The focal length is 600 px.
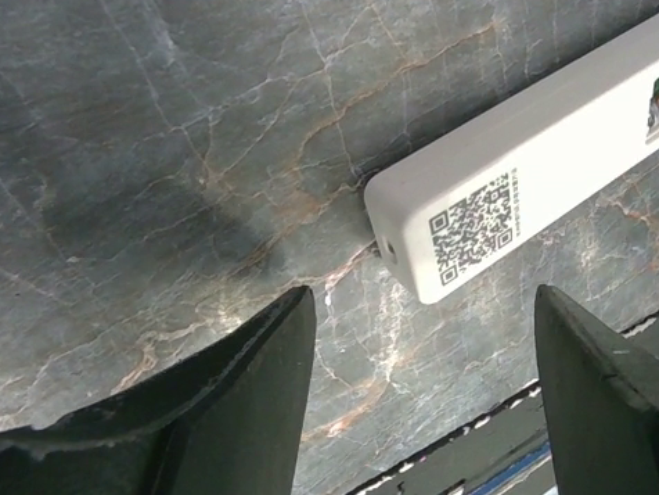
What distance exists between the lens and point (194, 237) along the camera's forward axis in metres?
0.138

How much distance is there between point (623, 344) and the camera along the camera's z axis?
0.099 metres

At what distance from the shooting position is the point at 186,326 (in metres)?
0.151

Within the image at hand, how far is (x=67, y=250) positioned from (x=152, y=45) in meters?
0.044

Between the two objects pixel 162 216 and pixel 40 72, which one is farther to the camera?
pixel 162 216

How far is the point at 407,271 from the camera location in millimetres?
153

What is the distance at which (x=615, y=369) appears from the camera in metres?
0.087

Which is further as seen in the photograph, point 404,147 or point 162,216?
point 404,147

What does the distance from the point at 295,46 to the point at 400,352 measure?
0.114 m

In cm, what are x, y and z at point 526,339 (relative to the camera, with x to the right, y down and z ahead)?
(8.3, 3.8, 24.2)

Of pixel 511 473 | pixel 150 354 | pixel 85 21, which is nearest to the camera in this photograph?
pixel 85 21

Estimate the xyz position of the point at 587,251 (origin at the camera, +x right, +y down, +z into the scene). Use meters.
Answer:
(0.105, 0.002, 0.231)

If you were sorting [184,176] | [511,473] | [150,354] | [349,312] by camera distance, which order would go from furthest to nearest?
[511,473] > [349,312] > [150,354] > [184,176]

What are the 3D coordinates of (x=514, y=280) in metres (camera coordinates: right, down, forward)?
(0.069, 0.012, 0.215)

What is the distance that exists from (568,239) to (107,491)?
19.7cm

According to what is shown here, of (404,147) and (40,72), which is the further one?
(404,147)

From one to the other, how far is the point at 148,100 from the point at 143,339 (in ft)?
0.189

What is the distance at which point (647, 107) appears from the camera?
162 mm

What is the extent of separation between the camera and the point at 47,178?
0.117 m

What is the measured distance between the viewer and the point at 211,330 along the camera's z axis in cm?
15.6

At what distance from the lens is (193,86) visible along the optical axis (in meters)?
0.120

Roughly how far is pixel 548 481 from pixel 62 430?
333 mm
